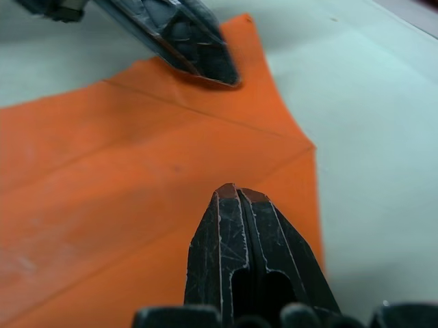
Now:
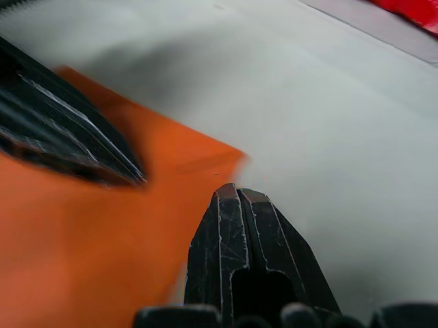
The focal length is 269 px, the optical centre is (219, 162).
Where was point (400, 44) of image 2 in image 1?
out of view
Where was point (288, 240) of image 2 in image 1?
on the gripper
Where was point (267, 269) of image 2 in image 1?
on the gripper
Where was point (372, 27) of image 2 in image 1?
out of view
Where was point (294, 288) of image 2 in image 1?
on the gripper
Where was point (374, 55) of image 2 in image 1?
out of view
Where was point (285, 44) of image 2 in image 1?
[399, 68]
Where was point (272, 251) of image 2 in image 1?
on the gripper
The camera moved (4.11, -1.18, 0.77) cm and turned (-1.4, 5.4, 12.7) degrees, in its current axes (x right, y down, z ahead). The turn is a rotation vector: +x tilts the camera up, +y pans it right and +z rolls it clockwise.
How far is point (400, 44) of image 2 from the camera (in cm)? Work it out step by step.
Same point in image 1: out of view, so can't triangulate
Depth by eye ≈ 17.6 cm
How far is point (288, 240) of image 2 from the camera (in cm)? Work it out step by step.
Same point in image 1: it moves with the camera, so can't triangulate
Depth by eye ≈ 6.7 cm
